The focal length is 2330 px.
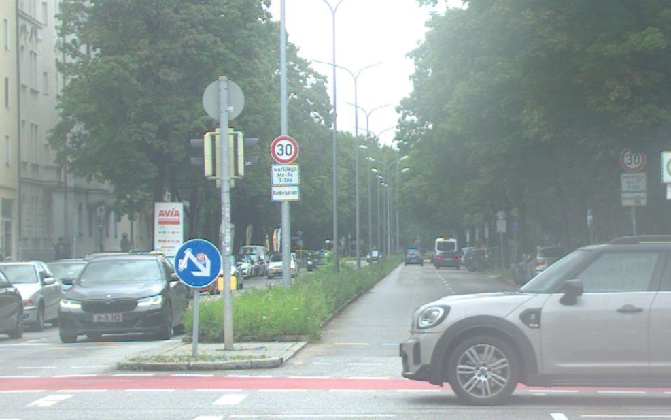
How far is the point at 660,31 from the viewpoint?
4602cm

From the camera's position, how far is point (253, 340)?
110ft

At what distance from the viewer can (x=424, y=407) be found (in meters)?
21.6

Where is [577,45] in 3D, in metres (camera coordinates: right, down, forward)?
(4.82, -3.26, 46.38)

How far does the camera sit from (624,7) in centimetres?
4609

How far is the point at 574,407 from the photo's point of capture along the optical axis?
2148 centimetres

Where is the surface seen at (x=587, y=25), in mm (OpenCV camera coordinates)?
(5041, -3659, 46495)

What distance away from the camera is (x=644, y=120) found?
47241mm

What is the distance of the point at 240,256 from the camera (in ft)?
95.6

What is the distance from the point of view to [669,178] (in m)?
53.7

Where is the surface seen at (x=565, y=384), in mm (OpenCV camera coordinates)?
(2143, 1612, 21671)

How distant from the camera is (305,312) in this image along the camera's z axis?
1461 inches
